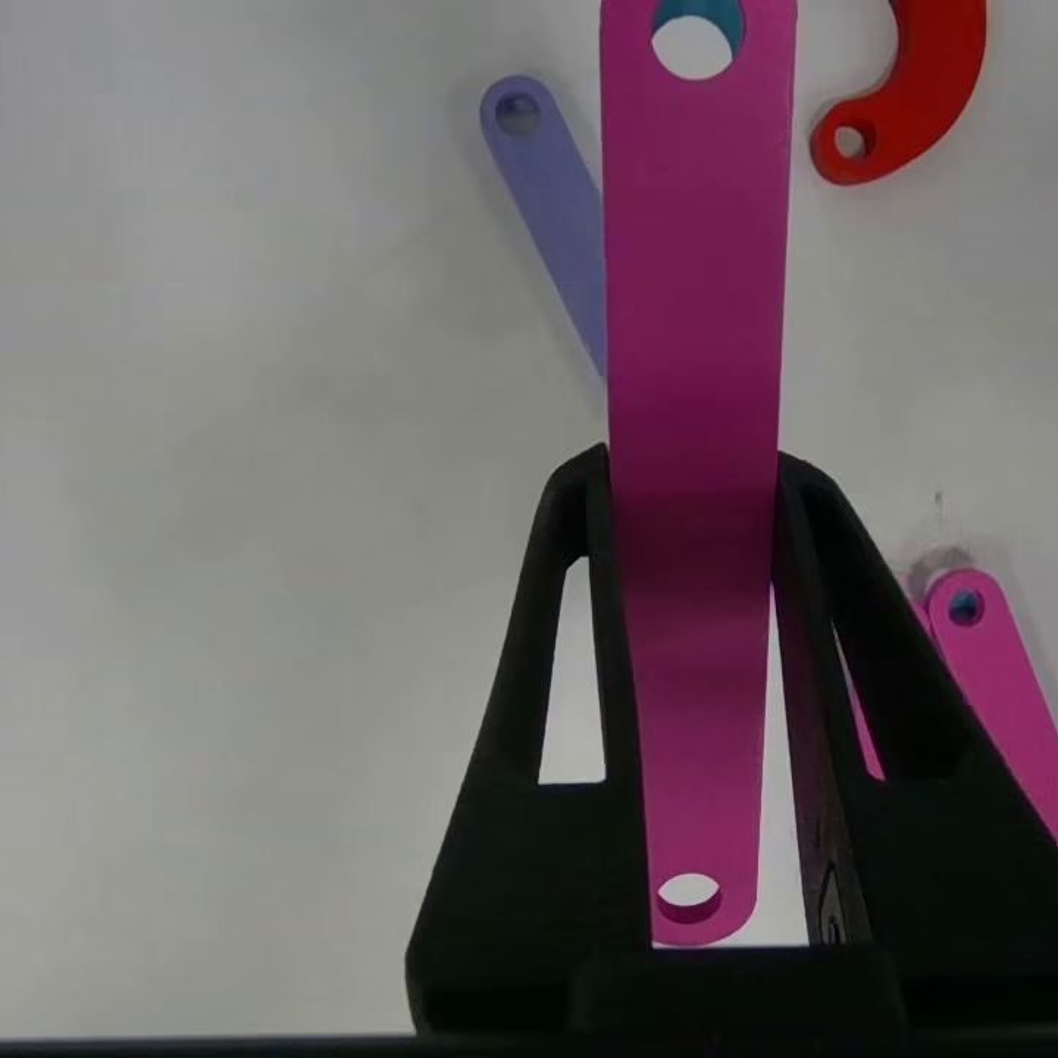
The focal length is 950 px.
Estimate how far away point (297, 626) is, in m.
0.226
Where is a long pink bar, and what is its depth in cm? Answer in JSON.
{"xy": [695, 134], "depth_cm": 10.3}
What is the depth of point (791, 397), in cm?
23.1
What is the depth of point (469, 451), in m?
0.225
